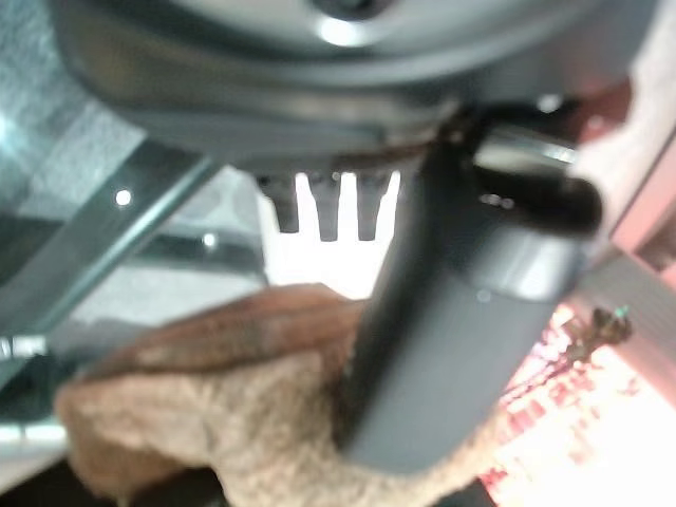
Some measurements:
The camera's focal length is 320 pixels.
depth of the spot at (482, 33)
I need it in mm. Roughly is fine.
Roughly 38 millimetres.
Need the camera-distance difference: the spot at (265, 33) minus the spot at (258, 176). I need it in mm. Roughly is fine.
Roughly -83 millimetres.
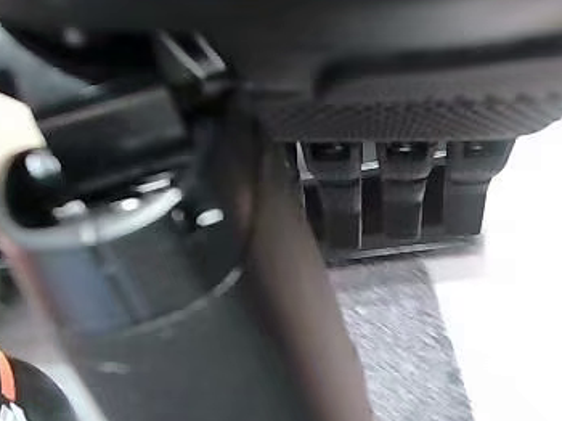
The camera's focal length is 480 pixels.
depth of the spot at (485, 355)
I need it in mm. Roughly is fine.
Roughly 559 millimetres.
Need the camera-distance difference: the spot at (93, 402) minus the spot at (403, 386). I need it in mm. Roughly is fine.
Roughly -508 millimetres.
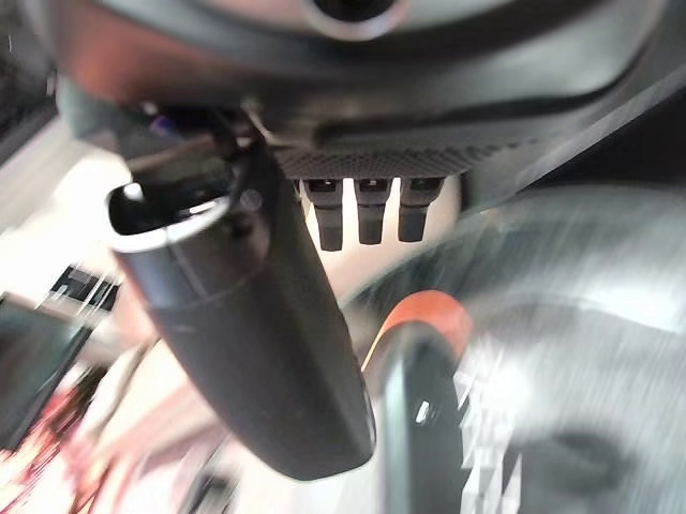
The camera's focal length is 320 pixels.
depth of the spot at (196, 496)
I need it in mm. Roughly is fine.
Roughly 326 millimetres.
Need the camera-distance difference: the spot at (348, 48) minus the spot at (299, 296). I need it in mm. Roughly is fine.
Roughly -21 millimetres.
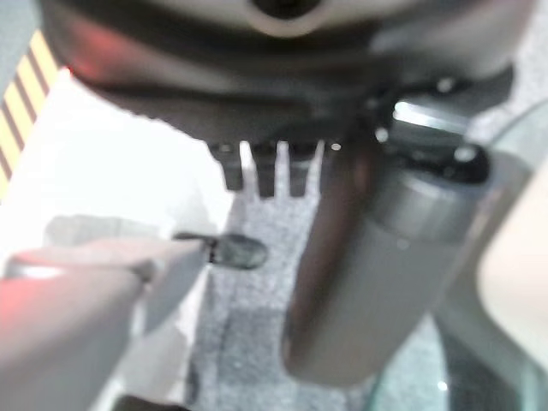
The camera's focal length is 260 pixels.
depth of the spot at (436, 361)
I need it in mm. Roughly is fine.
Roughly 527 millimetres.
